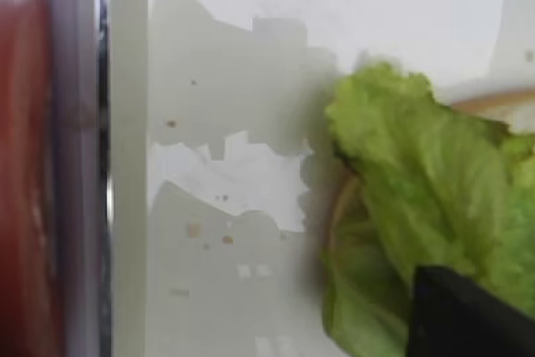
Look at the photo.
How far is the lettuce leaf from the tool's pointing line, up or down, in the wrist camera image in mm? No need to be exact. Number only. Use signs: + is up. +11
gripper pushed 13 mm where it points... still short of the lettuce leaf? yep
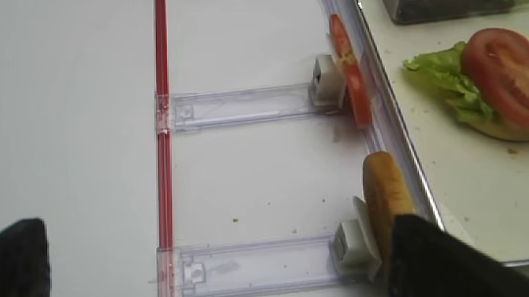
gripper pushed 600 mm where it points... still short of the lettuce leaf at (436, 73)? nope
